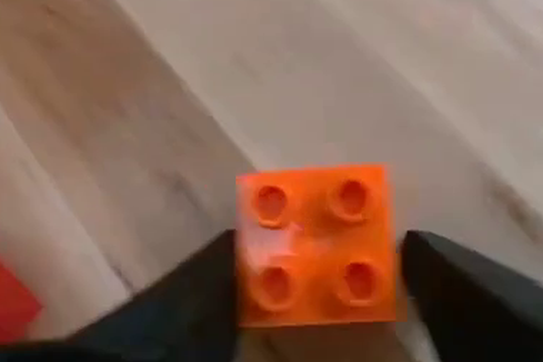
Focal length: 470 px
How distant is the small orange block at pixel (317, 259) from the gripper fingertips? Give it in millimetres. 18
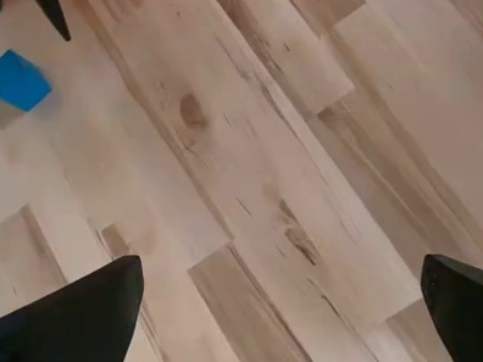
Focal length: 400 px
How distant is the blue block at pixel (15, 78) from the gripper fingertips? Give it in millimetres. 301
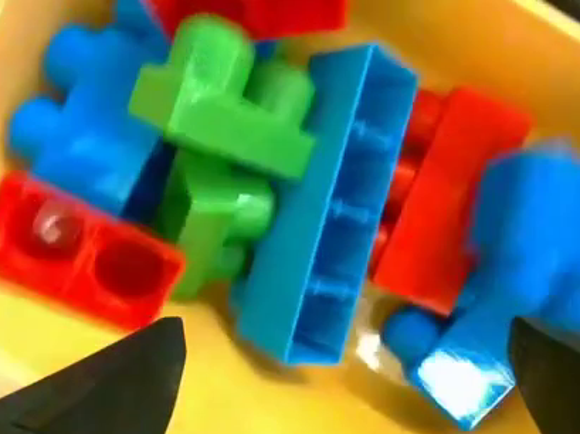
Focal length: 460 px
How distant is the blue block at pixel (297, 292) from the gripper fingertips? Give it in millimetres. 70
